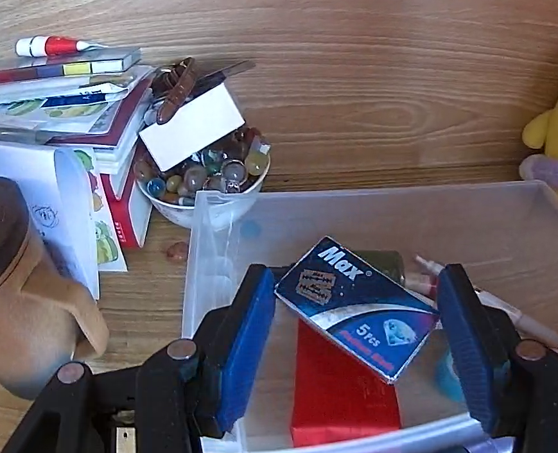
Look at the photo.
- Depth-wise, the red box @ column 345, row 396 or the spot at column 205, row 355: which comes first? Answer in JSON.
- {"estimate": "spot at column 205, row 355"}
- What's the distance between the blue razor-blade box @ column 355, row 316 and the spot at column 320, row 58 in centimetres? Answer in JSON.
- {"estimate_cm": 26.3}
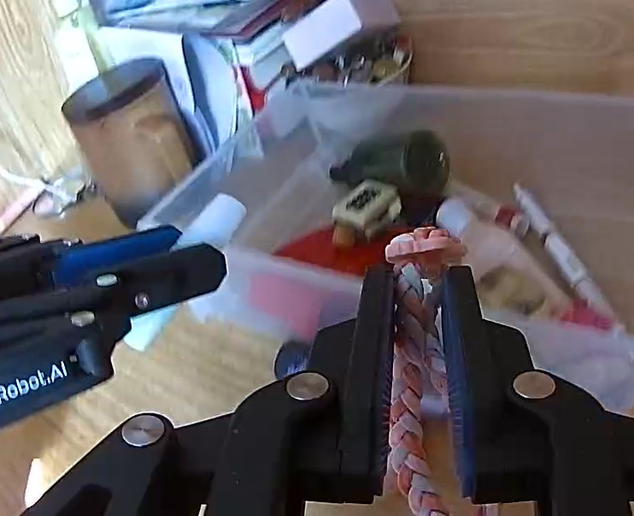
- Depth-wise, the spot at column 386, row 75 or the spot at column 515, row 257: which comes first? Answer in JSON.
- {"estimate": "spot at column 515, row 257"}
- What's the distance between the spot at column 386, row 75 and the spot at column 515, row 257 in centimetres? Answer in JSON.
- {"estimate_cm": 19.3}
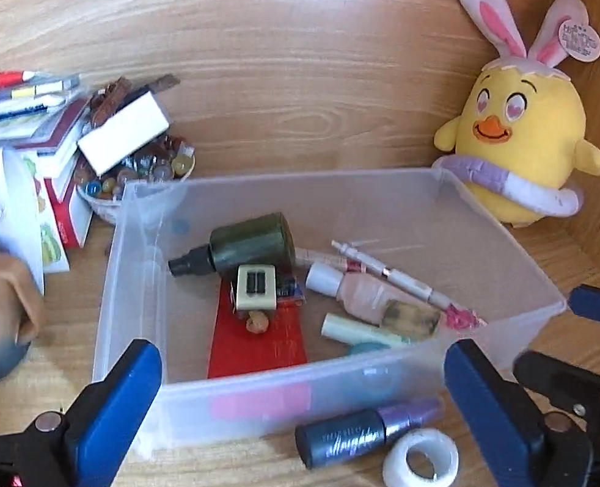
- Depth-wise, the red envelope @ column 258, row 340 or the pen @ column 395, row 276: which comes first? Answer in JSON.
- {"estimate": "red envelope"}
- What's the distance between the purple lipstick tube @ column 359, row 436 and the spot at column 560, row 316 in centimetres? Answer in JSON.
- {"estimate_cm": 23.2}
